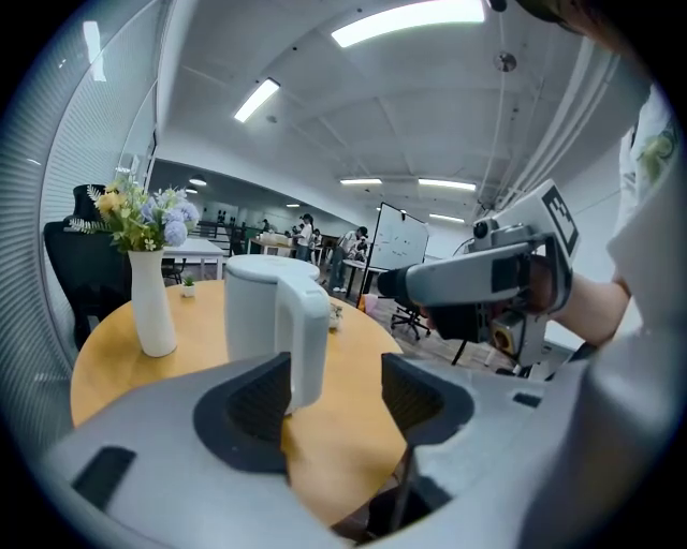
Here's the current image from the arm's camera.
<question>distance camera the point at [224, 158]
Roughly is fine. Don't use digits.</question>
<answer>two hundred forty-four centimetres</answer>
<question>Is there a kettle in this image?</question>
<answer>yep</answer>
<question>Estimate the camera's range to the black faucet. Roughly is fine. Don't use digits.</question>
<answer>no black faucet visible</answer>
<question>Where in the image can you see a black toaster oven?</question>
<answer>black toaster oven not visible</answer>
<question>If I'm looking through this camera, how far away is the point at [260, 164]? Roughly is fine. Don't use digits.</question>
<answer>three hundred four centimetres</answer>
